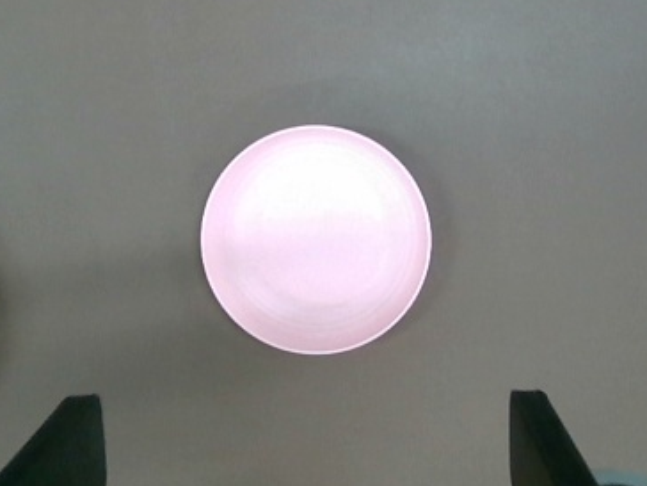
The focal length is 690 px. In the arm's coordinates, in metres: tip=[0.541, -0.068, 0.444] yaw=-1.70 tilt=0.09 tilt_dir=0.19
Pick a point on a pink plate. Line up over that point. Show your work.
Pink plate: pixel (315, 239)
Where the gripper would land: (351, 208)
Gap right in the picture ≈ -0.032 m
Gap up in the picture ≈ -0.026 m
Picture right, in the arm's axes = (cos(yaw), sin(yaw)) = (cos(-1.70), sin(-1.70)) = (-0.129, -0.992)
Picture up, in the arm's axes = (-sin(yaw), cos(yaw)) = (0.992, -0.129)
Move = gap right × picture right + gap up × picture up = -0.032 × (-0.129, -0.992) + (-0.026) × (0.992, -0.129) = (-0.022, 0.035) m
New position = tip + move = (0.541, -0.068) + (-0.022, 0.035) = (0.519, -0.033) m
Length of the move = √((-0.022)² + 0.035²) = 0.041 m
Lined up before moving (within 0.02 m)? 0.041 ≥ 0.02, so no
